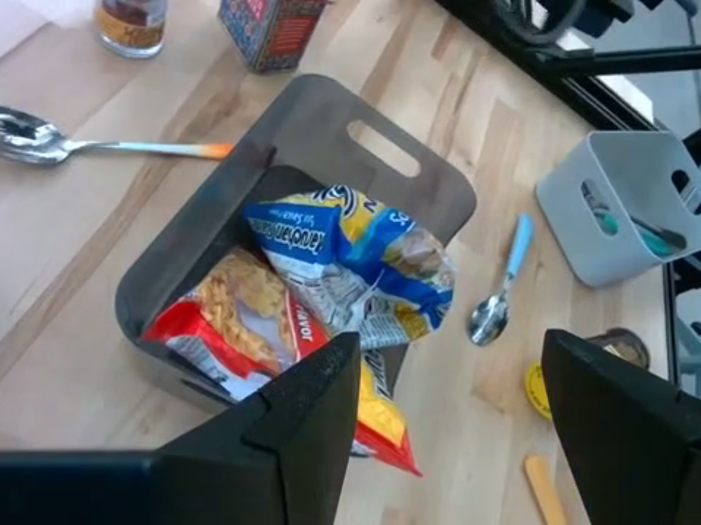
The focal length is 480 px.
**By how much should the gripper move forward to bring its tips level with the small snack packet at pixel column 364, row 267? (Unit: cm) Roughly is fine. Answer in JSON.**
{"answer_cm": 11}

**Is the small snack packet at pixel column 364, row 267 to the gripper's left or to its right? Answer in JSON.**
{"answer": "left"}

